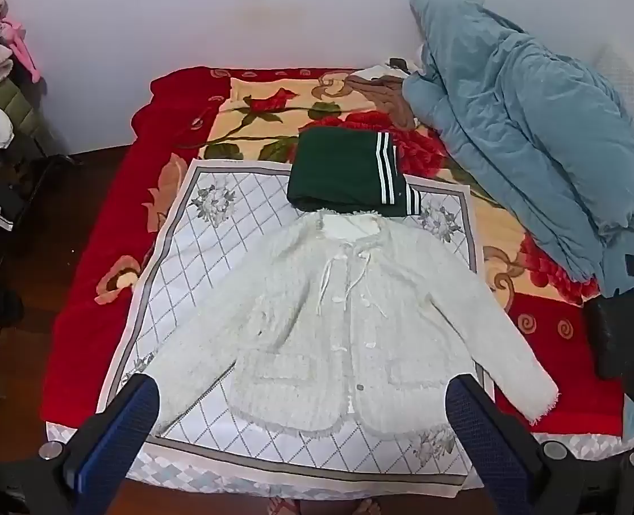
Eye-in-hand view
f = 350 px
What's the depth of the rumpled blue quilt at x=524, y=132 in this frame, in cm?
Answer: 81.3 centimeters
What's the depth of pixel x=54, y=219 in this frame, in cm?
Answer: 144.0 centimeters
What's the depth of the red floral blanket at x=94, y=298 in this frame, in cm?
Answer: 74.4 centimeters
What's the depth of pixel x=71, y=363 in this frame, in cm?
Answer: 64.3 centimeters
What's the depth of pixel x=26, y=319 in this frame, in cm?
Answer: 116.4 centimeters
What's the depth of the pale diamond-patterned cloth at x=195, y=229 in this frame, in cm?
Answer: 87.0 centimeters
